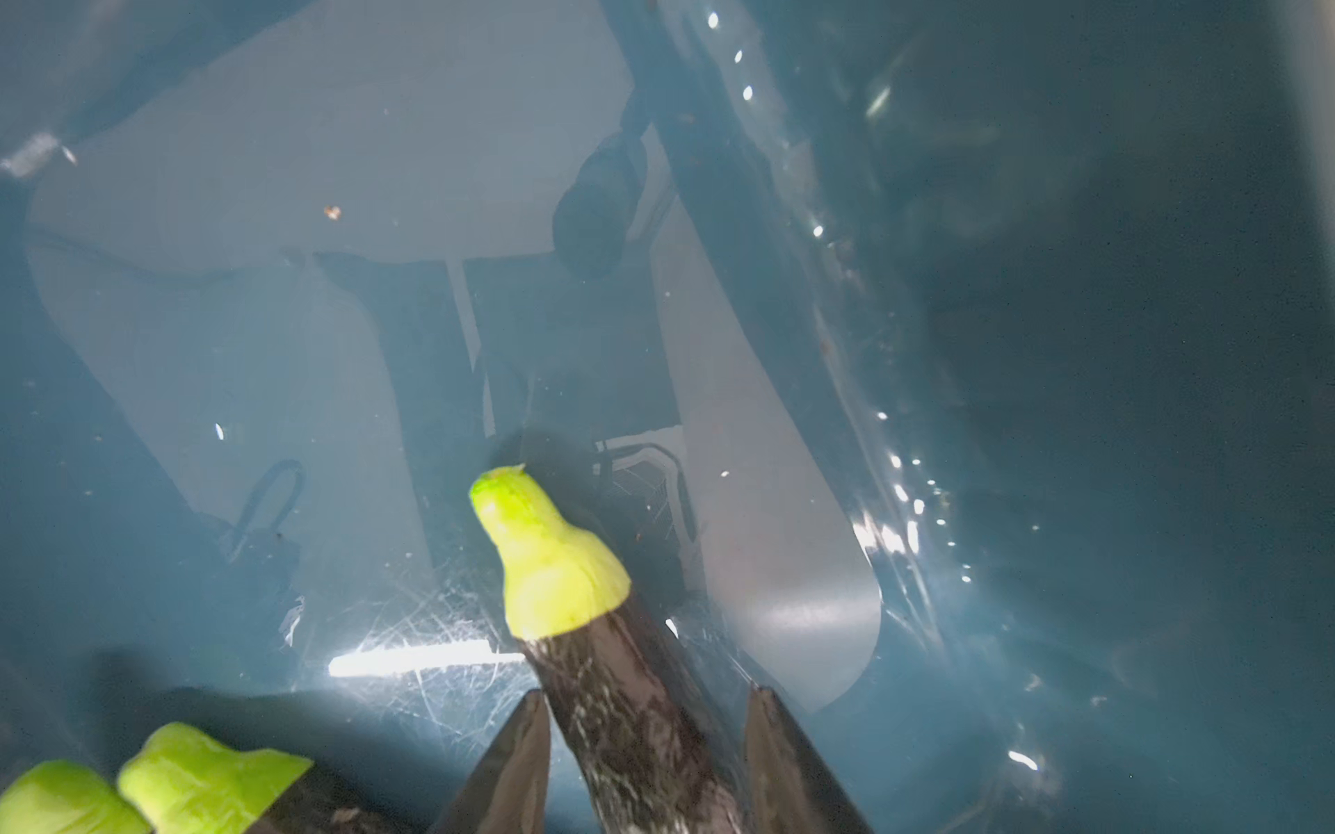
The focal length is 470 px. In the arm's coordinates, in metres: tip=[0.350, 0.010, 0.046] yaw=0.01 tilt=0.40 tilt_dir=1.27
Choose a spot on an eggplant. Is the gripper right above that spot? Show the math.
Eggplant: at (628, 708)
Spot straight below the gripper: (650, 709)
Offset right in the image: about -0.005 m
Offset up in the image: about 0.002 m
Image right, in the arm's axes = (cos(yaw), sin(yaw)) = (cos(0.01), sin(0.01)) = (1.000, 0.010)
Image up, in the arm's axes = (-sin(yaw), cos(yaw)) = (-0.010, 1.000)
Move = offset right * image right + offset up * image up = -0.005 * (1.000, 0.010) + 0.002 * (-0.010, 1.000) = (-0.005, 0.002) m
Target = tip + move = (0.350, 0.010) + (-0.005, 0.002) = (0.345, 0.012) m
Distance to move = sqrt((-0.005)^2 + 0.002^2) = 0.005 m
Lined up (within 0.02 m)? 0.005 < 0.02, so yes
